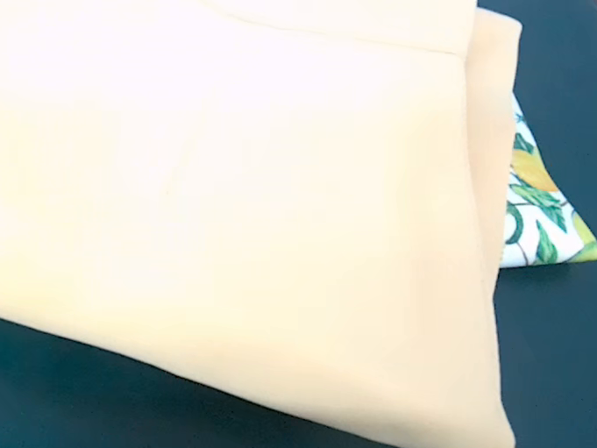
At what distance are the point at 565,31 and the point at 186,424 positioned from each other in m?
0.286

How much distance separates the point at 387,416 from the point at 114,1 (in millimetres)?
165

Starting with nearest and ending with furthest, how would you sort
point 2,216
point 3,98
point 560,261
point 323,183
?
point 2,216 → point 3,98 → point 323,183 → point 560,261

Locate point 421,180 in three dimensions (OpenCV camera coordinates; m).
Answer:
(0.037, -0.012, 0.222)

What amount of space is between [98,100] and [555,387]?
185mm

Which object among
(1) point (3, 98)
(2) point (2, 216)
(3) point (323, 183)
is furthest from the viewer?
(3) point (323, 183)

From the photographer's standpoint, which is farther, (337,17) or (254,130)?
(337,17)

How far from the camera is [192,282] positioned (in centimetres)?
17.0

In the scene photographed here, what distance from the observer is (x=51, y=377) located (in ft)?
0.592

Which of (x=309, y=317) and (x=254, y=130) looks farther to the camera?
(x=254, y=130)

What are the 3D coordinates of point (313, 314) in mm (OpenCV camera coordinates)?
(3, 25, 180)

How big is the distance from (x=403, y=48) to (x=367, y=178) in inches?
2.33

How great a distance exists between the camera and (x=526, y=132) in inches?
11.61

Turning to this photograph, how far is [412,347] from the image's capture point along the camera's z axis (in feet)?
0.612

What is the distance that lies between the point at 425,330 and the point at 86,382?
0.349 ft

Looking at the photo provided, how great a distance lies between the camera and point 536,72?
343 millimetres

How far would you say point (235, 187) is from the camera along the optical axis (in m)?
0.197

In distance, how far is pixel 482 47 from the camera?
0.270 meters

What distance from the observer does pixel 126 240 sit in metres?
0.170

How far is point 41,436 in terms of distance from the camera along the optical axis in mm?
168

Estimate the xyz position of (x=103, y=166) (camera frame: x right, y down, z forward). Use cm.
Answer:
(-6.2, -1.8, 18.4)

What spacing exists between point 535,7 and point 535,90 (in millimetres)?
63

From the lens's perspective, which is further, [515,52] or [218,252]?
[515,52]
